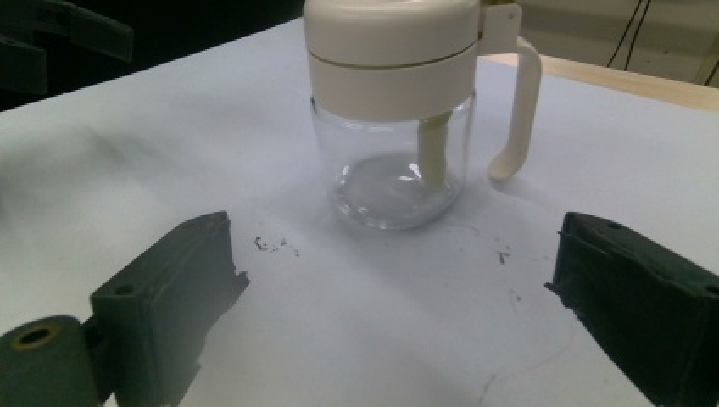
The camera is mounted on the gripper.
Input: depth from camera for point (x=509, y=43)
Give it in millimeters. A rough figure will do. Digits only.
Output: 169
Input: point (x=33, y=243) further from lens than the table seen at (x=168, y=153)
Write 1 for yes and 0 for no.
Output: 0
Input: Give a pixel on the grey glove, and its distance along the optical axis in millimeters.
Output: not in this picture
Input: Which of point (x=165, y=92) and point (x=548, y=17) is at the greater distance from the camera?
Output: point (x=548, y=17)
